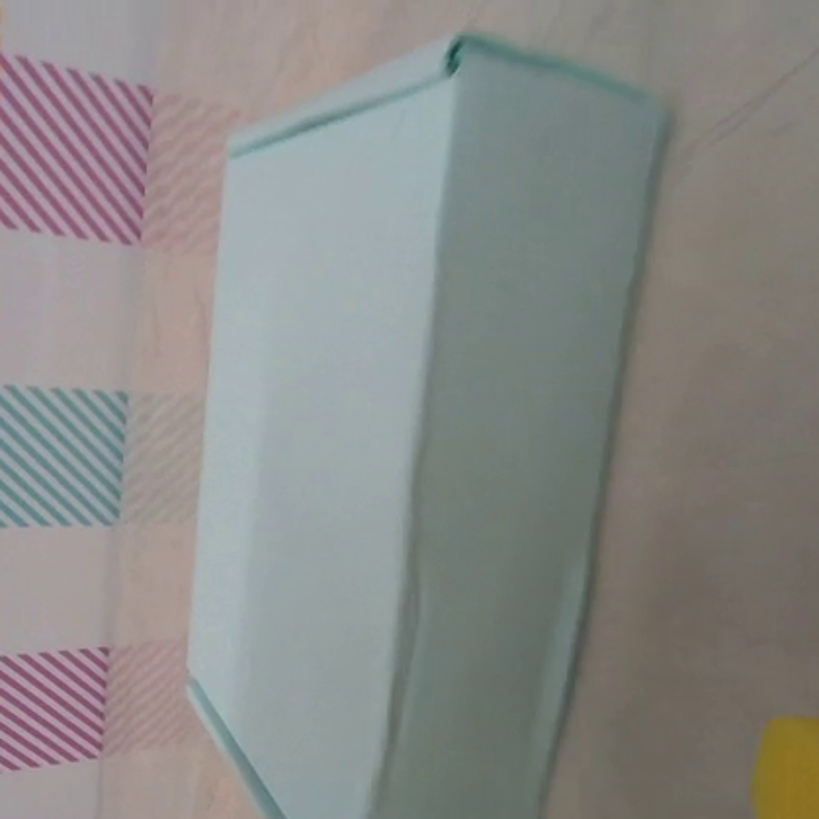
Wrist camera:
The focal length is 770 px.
**move needed by the fingertips to reach the paper box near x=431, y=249, gripper frame**
1.0 centimetres to the right; 5.2 centimetres up; 4.7 centimetres forward

